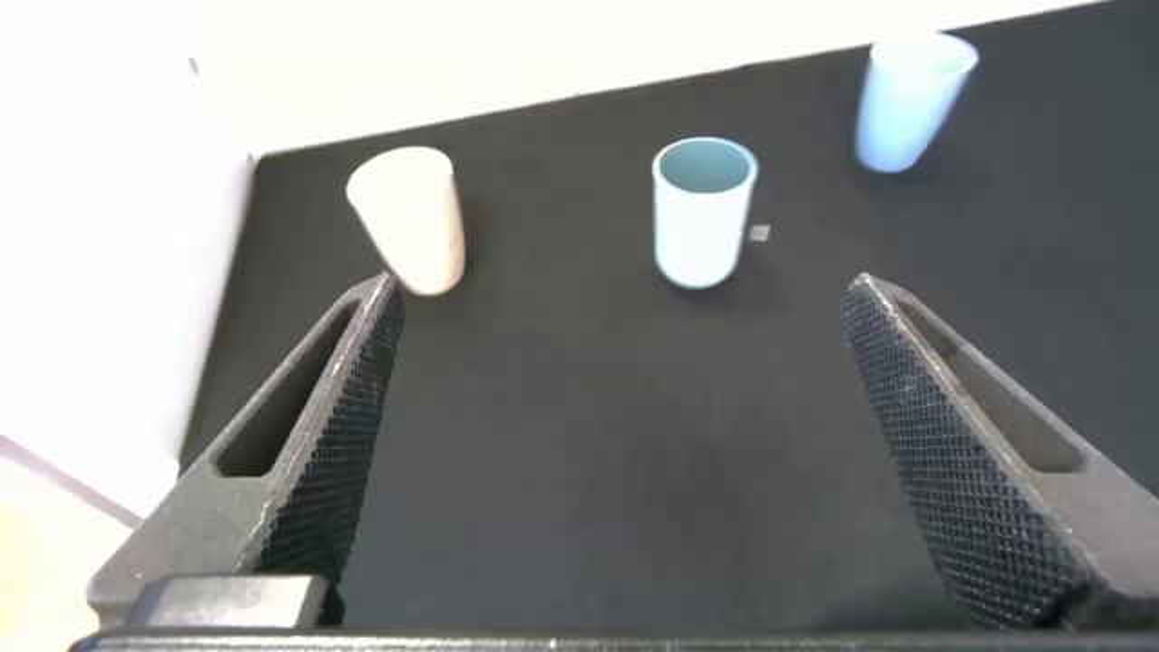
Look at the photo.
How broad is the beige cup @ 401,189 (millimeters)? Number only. 71
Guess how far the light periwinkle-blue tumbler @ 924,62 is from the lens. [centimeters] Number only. 50.0
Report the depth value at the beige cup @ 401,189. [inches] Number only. 18.0
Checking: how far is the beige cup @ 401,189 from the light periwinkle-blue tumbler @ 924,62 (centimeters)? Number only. 45.6
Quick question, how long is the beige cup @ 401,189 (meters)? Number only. 0.117
